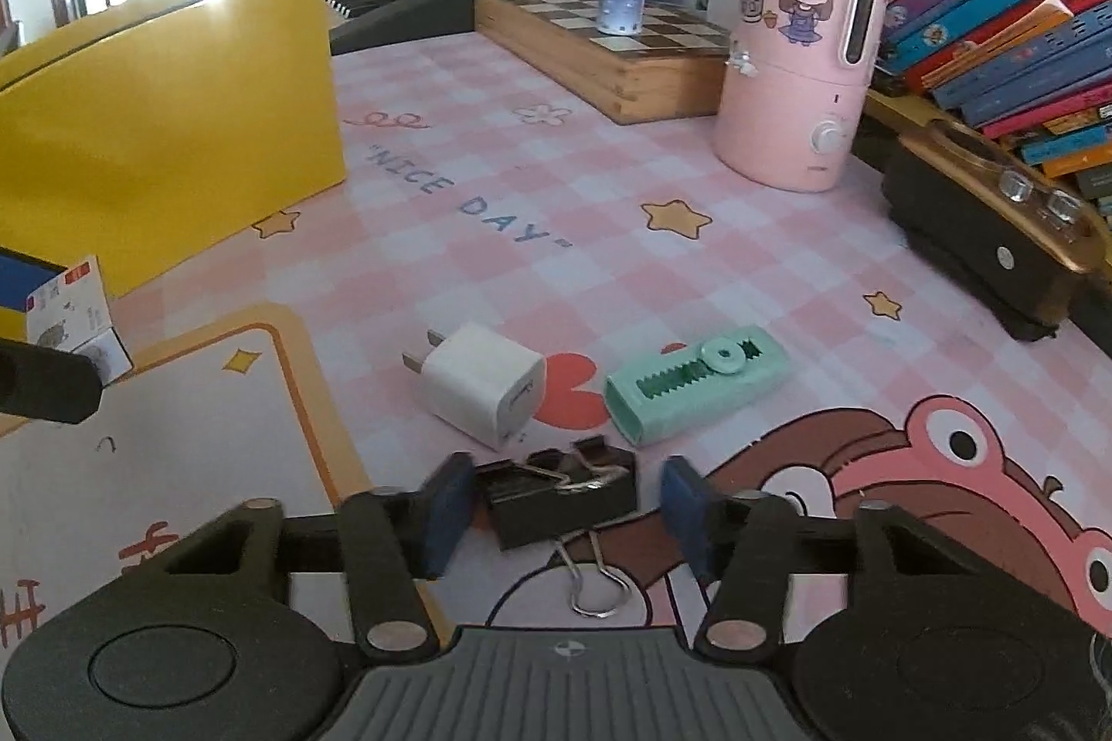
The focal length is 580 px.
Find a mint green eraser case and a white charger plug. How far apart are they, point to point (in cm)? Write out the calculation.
Mint green eraser case: pixel (695, 394), depth ≈ 17.6 cm
White charger plug: pixel (482, 386), depth ≈ 16.0 cm
Offset in the image plane ≈ 6.4 cm
Depth offset = 17.6 − 16.0 = 1.6 cm
Straight-line distance = √(offset in the image plane² + depth offset²) = √(6.4² + 1.6²) = 6.6 cm
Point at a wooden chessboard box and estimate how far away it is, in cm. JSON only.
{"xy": [610, 42], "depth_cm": 34.9}
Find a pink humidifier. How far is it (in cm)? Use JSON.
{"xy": [803, 50], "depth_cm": 25.0}
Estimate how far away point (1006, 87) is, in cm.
29.7
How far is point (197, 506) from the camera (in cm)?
14.9
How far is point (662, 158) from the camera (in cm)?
32.1
